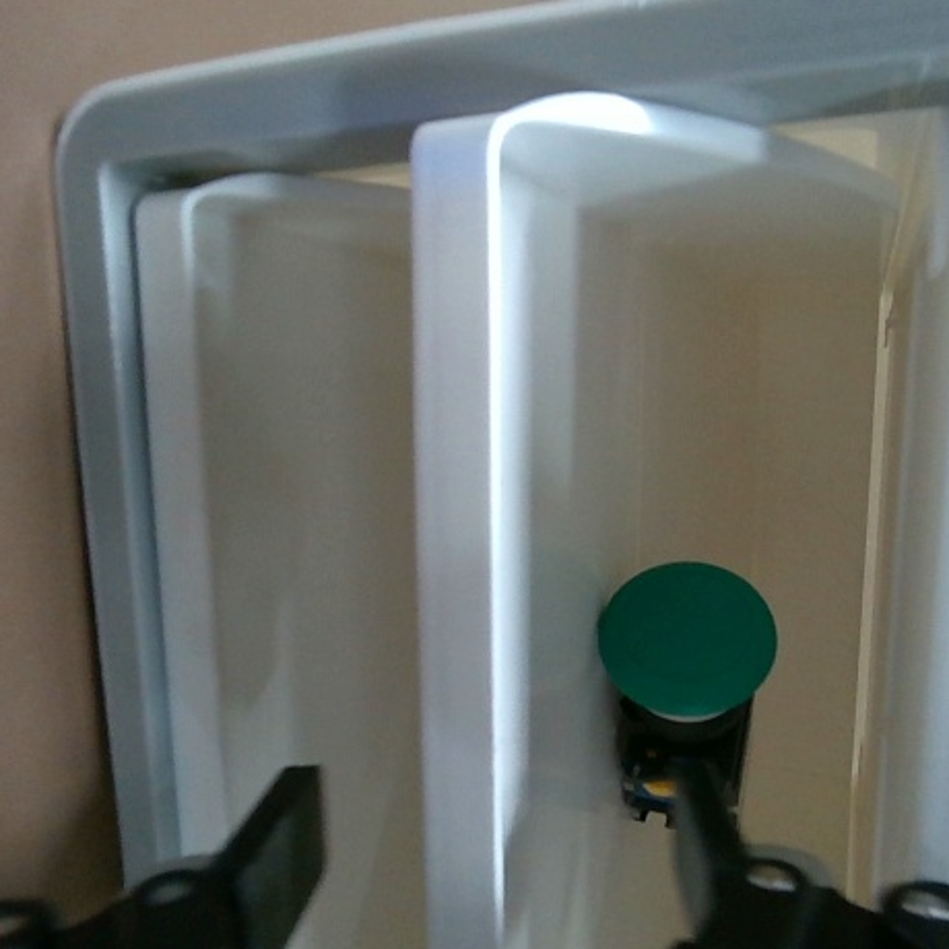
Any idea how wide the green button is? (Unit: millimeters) 36 mm
